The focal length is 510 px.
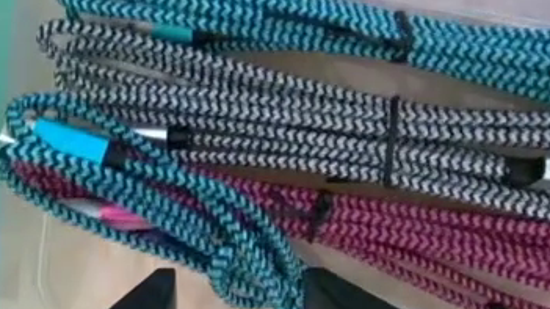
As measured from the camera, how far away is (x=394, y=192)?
5.32 inches

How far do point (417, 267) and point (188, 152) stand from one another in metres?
0.068

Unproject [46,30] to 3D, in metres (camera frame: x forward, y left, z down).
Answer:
(0.120, 0.056, -0.031)

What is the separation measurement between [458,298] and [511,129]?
46 millimetres

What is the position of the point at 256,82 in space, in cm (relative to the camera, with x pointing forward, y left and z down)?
(12.7, 0.5, -1.7)

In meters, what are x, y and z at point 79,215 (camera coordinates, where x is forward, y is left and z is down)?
(0.120, 0.049, 0.015)

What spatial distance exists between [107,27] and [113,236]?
5.1cm

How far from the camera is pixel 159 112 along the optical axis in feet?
0.404

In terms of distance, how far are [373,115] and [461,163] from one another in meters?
0.025

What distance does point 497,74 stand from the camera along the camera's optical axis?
132 millimetres

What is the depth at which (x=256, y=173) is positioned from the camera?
13.0cm

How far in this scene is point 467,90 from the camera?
14.0 centimetres

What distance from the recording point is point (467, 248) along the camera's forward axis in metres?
0.136

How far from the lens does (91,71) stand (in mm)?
122

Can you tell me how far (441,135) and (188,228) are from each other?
66 mm

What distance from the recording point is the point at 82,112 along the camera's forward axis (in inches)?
4.65

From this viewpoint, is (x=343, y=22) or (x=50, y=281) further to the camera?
(x=50, y=281)

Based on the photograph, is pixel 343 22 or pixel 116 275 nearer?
pixel 343 22

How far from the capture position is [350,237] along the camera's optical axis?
13.4 centimetres
